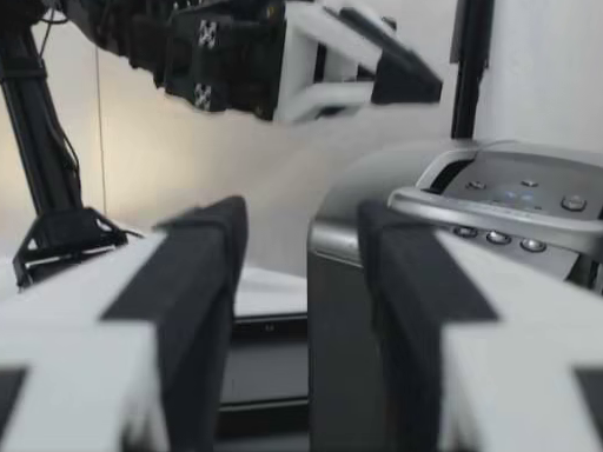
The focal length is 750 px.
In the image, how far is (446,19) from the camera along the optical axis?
89.8 cm

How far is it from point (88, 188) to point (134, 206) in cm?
6.2

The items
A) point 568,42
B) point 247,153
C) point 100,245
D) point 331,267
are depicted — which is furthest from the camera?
point 247,153

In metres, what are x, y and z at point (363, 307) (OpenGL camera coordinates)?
(0.034, -0.045, -0.417)

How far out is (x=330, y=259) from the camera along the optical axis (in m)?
0.419

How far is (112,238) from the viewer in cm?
66.3

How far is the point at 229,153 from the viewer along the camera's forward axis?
0.951 metres

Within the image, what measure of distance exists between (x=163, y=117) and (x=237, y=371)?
35.2 cm

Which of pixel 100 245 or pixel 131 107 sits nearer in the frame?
pixel 100 245

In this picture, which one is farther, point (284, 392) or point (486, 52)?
point (486, 52)

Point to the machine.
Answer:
[521, 220]

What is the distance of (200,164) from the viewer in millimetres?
959

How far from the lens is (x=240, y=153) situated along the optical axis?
3.116ft

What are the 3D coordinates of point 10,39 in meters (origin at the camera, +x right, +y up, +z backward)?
(-0.236, 0.151, -0.606)

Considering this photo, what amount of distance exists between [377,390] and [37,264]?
1.082 ft

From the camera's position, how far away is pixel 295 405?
708 millimetres

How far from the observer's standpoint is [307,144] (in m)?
0.940

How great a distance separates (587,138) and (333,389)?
0.527 metres
